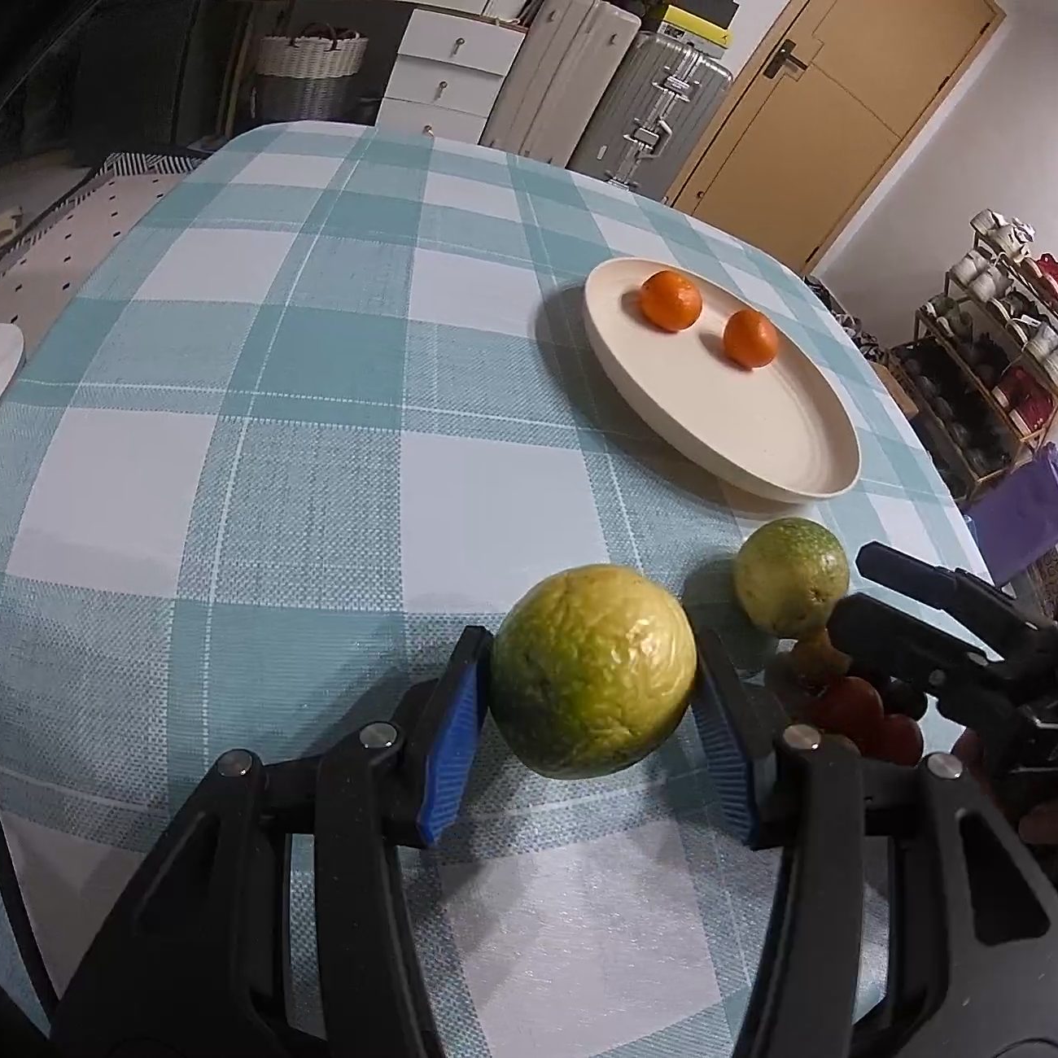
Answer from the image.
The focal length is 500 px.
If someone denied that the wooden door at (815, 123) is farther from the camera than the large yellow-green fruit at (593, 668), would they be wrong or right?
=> wrong
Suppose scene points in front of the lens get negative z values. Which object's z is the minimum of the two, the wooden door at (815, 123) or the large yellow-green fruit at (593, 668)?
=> the wooden door
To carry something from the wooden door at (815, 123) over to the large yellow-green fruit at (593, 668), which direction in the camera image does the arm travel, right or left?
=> left
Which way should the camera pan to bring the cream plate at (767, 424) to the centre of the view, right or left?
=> right
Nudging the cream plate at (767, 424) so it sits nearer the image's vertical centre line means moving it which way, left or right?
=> left
